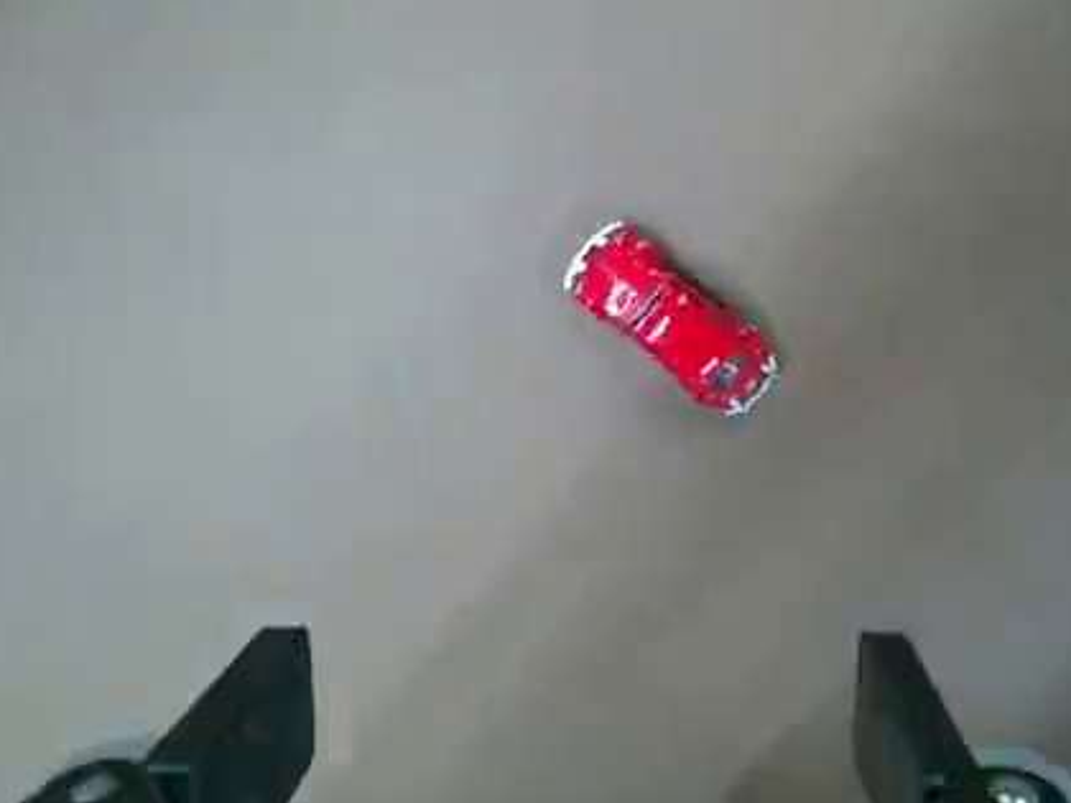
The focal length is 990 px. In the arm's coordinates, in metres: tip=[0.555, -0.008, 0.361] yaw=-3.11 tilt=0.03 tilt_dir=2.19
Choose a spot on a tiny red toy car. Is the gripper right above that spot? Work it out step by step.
Tiny red toy car: pixel (623, 276)
Spot straight below the gripper: (627, 332)
Gap right in the image ≈ -0.001 m
Gap up in the image ≈ 0.027 m
Image right, in the arm's axes = (cos(yaw), sin(yaw)) = (cos(-3.11), sin(-3.11)) = (-1.000, -0.032)
Image up, in the arm's axes = (-sin(yaw), cos(yaw)) = (0.032, -1.000)
Move = gap right * image right + gap up * image up = -0.001 * (-1.000, -0.032) + 0.027 * (0.032, -1.000) = (0.002, -0.027) m
Goal = tip + move = (0.555, -0.008) + (0.002, -0.027) = (0.557, -0.035) m
Length of the move = sqrt(0.002^2 + (-0.027)^2) = 0.027 m
Lined up (within 0.02 m)? 0.027 >= 0.02, so no
